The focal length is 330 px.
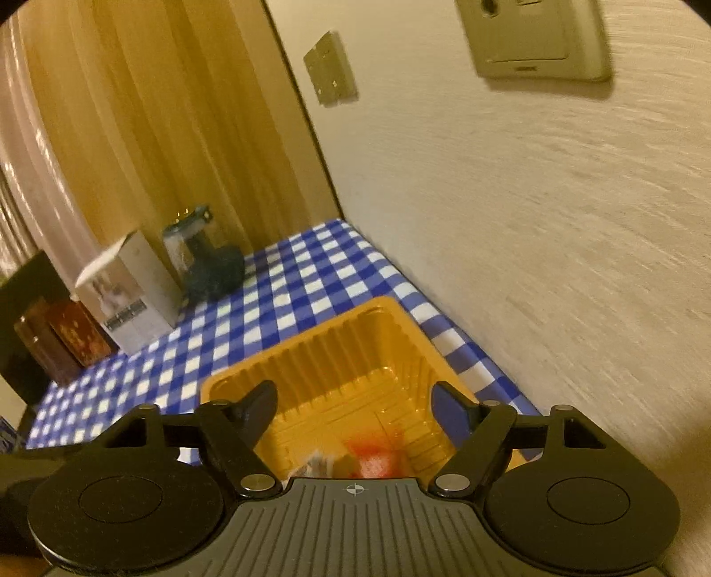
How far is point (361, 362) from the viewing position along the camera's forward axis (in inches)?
13.18

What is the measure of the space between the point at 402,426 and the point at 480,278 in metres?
0.145

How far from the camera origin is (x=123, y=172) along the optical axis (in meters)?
0.498

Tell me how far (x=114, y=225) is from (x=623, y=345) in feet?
2.535

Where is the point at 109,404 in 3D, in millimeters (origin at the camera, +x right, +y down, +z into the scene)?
(-423, 169, 445)

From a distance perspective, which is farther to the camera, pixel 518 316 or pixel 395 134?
pixel 395 134

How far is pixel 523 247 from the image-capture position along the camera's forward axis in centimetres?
18.9

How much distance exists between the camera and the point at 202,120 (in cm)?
51.0

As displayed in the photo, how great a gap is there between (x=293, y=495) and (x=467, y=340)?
0.308m

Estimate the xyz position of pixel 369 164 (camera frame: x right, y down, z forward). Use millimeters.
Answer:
(21, -180, 394)

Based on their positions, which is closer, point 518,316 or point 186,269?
point 518,316

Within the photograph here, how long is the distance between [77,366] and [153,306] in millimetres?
300

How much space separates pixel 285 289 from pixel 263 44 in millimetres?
476

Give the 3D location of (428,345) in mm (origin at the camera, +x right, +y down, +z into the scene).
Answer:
(60, 31, 259)

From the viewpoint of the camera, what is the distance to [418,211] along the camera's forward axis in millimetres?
324

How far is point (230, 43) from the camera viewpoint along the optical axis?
44.7cm

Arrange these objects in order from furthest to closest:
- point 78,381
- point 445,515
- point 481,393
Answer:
point 78,381 > point 481,393 > point 445,515

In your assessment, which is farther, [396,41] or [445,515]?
[396,41]

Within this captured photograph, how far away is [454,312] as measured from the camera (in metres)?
0.350

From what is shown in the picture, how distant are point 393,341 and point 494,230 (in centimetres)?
14.3

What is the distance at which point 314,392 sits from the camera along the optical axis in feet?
1.092

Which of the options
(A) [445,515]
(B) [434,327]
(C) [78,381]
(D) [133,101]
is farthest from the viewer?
(C) [78,381]

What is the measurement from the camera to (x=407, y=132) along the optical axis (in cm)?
26.2
